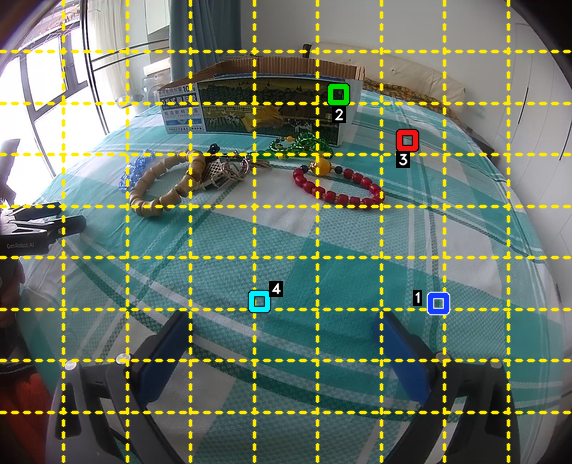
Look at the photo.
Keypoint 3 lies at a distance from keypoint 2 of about 0.155 metres.
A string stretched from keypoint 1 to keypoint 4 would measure 0.113 metres.
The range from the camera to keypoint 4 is 0.118 metres.
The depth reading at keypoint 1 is 0.112 metres.
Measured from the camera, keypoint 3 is 0.266 metres away.
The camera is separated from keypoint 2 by 0.184 metres.
